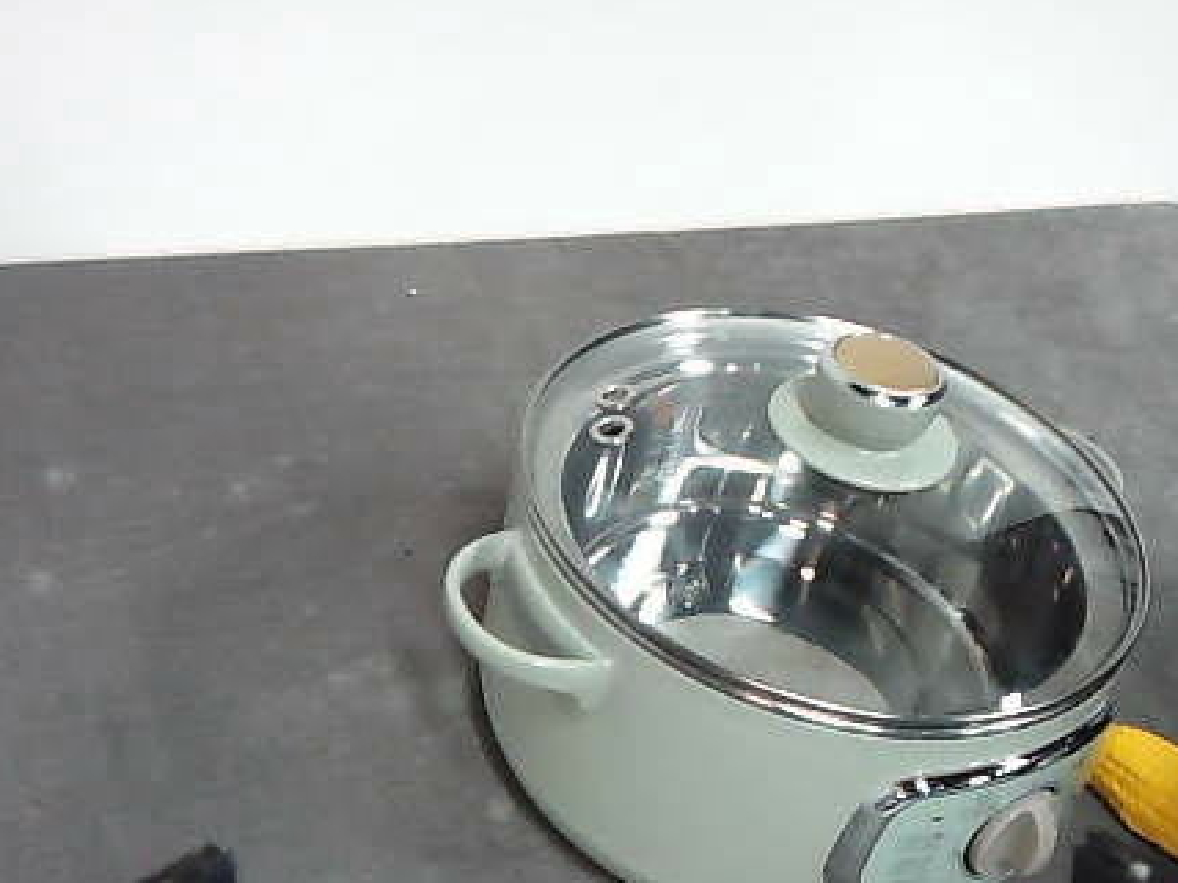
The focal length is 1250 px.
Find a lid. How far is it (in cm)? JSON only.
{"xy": [821, 579], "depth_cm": 57.6}
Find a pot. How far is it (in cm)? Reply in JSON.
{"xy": [805, 634], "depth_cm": 59.3}
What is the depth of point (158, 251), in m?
0.751
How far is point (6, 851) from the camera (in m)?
0.450
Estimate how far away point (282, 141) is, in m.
0.739
